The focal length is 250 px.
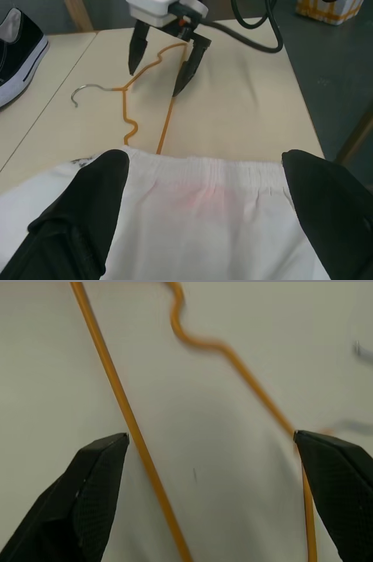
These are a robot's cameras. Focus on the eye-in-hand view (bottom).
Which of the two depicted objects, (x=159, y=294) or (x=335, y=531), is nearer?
(x=335, y=531)

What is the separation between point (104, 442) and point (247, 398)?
78 mm

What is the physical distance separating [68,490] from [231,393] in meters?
0.09

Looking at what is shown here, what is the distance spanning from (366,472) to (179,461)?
70 mm

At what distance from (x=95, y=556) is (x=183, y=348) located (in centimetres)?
9.5

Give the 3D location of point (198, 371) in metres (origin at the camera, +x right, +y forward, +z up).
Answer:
(0.006, 0.126, 0.025)

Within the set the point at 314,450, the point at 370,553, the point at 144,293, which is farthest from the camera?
the point at 144,293

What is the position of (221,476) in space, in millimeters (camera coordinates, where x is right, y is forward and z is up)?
(17, 120, -26)

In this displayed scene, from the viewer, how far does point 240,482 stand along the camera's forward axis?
0.12 meters

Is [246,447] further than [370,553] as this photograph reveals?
Yes

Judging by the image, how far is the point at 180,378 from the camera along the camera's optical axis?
0.12 m

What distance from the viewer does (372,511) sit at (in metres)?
0.06

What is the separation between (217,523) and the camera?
115 mm

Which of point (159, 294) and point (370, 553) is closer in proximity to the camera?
point (370, 553)

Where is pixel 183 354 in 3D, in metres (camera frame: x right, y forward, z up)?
(-0.002, 0.125, 0.033)

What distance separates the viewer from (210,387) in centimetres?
12.7

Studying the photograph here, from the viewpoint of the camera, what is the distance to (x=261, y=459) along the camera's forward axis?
129mm

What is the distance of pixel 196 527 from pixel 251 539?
0.094 feet

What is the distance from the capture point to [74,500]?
0.06 metres

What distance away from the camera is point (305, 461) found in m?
0.10

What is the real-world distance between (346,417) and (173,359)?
0.361 ft

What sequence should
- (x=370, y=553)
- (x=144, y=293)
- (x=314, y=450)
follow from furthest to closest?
(x=144, y=293) > (x=314, y=450) > (x=370, y=553)

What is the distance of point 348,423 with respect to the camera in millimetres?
151
